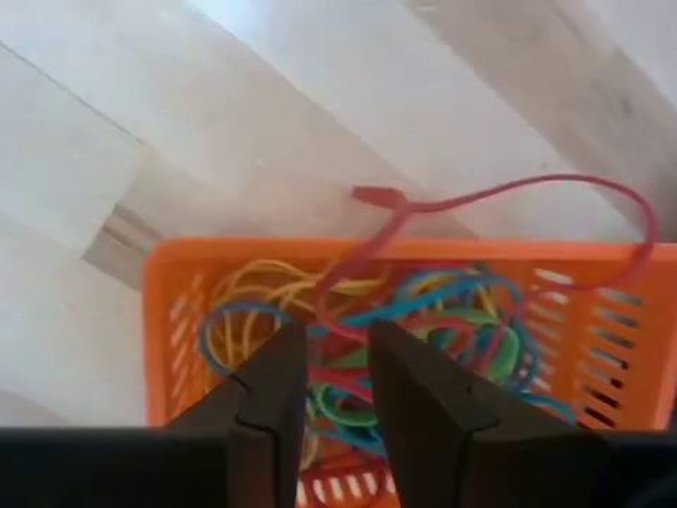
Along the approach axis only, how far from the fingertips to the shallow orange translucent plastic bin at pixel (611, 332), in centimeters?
3.8 cm.
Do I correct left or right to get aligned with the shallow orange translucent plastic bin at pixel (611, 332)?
Right.
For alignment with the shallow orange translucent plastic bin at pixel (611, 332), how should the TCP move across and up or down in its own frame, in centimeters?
Right by 9.5 cm and down by 2.1 cm.
